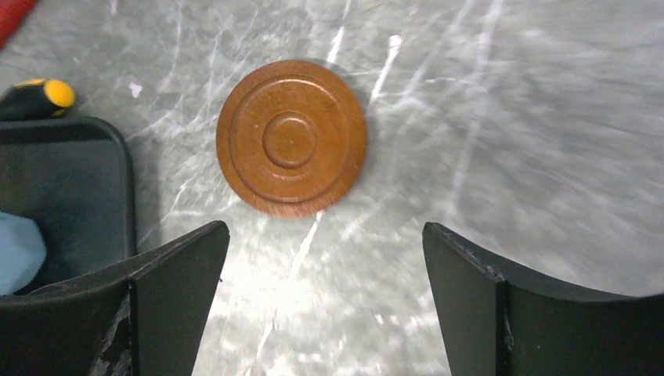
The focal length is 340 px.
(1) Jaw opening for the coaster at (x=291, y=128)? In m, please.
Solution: 0.108
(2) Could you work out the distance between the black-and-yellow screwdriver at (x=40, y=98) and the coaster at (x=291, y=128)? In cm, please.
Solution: 19.6
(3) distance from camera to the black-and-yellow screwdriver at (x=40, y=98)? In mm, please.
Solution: 255
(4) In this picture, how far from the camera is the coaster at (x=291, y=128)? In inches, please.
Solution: 9.5
